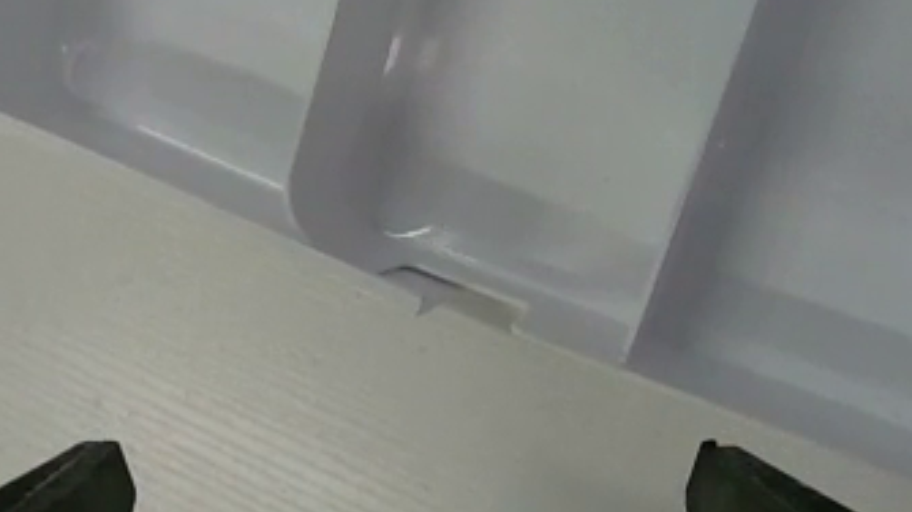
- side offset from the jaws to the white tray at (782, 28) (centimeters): right 8.0
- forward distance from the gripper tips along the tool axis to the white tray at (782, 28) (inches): 4.5
